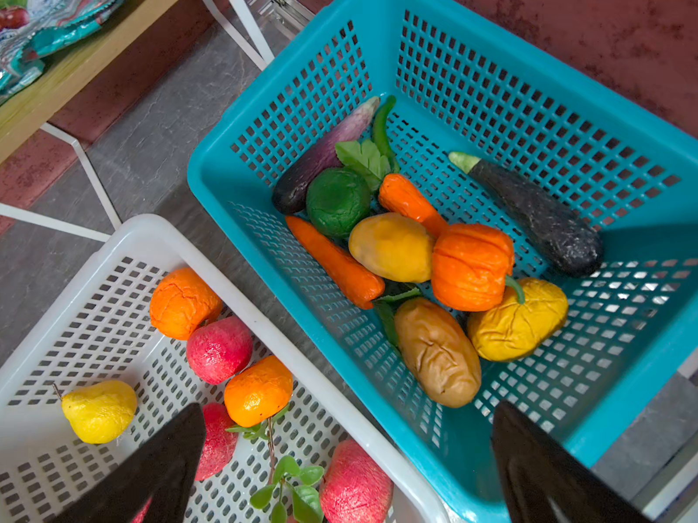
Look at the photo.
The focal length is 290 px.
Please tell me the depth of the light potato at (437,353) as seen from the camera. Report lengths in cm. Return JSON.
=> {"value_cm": 23.1}
